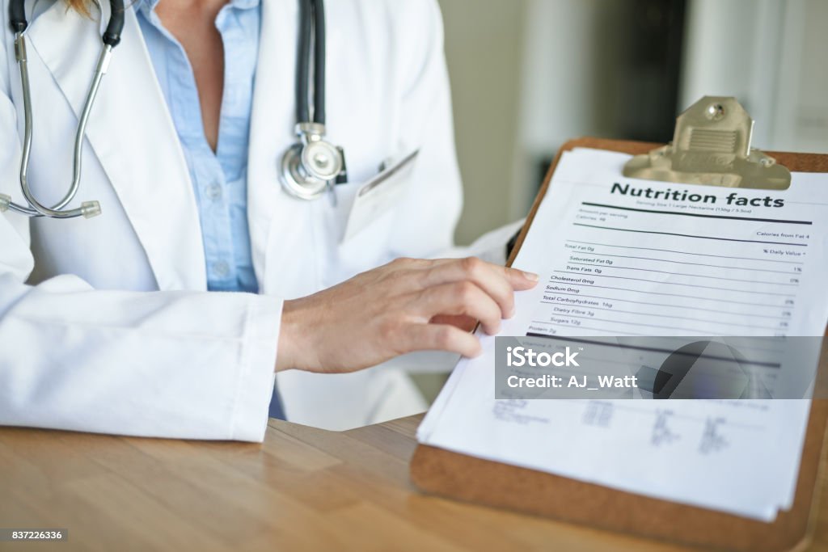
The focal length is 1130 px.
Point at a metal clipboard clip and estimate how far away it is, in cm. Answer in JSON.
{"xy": [711, 150], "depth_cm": 70.1}
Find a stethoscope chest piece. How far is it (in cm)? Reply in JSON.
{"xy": [310, 163], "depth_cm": 85.9}
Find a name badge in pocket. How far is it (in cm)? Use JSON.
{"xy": [379, 195], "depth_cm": 92.7}
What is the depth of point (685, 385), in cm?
61.6
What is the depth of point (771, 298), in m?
0.633
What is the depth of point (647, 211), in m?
0.695
